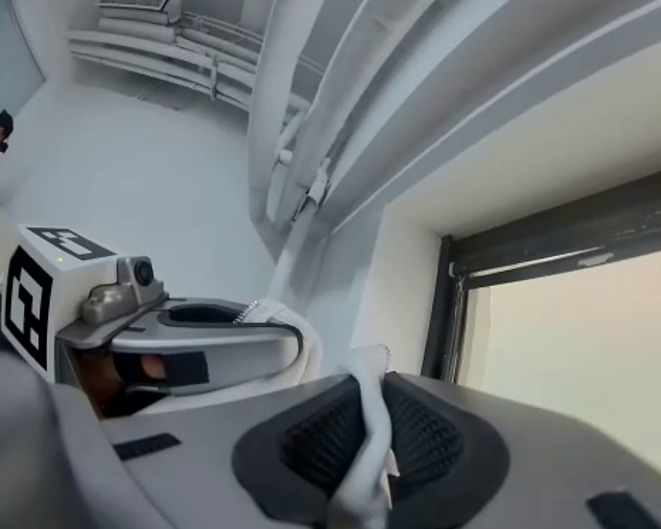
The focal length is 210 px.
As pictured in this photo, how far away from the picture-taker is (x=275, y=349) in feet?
0.383

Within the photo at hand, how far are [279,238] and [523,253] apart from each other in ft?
5.003

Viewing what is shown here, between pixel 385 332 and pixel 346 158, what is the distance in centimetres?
84.8

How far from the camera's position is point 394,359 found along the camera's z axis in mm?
570

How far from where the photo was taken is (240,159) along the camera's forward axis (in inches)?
64.77

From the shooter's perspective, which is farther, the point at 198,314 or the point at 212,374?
the point at 198,314

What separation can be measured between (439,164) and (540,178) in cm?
24.1

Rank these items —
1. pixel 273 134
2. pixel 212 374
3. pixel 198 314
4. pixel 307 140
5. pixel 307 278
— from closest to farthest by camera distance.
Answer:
pixel 212 374
pixel 198 314
pixel 307 140
pixel 273 134
pixel 307 278

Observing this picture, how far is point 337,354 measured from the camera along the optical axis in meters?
0.586

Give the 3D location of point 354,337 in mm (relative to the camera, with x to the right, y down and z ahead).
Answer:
(59, 190, 538)

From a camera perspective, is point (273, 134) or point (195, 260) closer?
point (273, 134)

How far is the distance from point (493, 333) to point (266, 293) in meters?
1.395

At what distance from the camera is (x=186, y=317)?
143mm

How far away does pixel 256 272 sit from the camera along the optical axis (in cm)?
154.5

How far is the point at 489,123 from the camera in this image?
1.018 feet

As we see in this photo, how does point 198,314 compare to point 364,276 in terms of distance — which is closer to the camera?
point 198,314

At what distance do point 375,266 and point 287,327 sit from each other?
0.491m

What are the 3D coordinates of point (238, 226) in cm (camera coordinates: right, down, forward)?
(-68.2, -27.4, 155.7)

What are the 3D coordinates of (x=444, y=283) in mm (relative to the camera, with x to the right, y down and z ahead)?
(375, 64, 646)

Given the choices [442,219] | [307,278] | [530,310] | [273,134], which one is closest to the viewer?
[530,310]

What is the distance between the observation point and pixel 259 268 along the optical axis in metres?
1.555

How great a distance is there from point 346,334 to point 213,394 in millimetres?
511

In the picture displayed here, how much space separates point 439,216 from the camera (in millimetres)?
611
